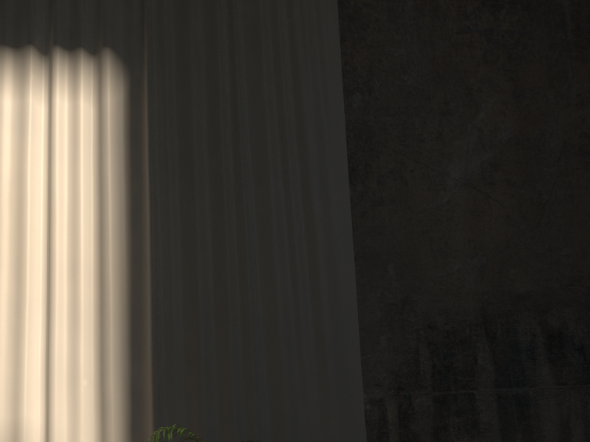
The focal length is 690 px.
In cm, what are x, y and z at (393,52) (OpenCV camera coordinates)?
(87, -147, 634)

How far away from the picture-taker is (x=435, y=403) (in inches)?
214

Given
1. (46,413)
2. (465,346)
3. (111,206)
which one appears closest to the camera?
(46,413)

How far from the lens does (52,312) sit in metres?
4.98

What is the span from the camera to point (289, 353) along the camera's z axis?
521cm

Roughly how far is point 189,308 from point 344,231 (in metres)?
1.40

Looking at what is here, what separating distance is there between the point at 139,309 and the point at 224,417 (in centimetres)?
104

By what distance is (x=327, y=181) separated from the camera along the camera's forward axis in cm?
570

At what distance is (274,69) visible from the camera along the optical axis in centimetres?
593

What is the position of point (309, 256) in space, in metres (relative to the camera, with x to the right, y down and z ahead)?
(0.12, 0.28, 5.48)

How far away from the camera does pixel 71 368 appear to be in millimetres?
4907

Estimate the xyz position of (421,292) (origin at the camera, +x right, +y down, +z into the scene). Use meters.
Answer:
(1.05, 0.60, 5.71)

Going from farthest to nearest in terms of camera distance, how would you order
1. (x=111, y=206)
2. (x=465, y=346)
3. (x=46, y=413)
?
(x=465, y=346) > (x=111, y=206) > (x=46, y=413)

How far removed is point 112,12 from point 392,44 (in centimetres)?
241

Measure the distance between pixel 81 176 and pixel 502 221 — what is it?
3517 millimetres

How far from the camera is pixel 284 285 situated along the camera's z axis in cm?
535

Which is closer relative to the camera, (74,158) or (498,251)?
(74,158)

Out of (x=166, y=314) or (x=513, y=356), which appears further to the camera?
(x=513, y=356)

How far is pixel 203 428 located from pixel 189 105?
8.41ft

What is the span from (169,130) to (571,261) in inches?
141

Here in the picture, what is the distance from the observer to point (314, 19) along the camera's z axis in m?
6.13

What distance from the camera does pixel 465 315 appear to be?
571 centimetres

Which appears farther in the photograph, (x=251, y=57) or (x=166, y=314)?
(x=251, y=57)
